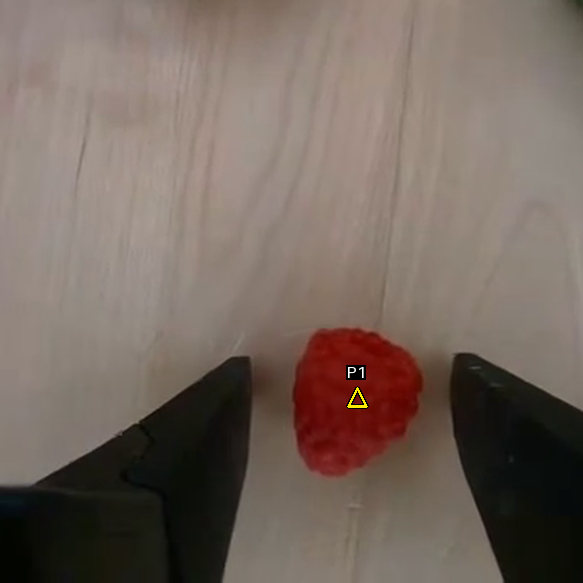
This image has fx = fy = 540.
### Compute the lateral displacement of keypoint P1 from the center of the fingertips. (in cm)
Right 0.2cm

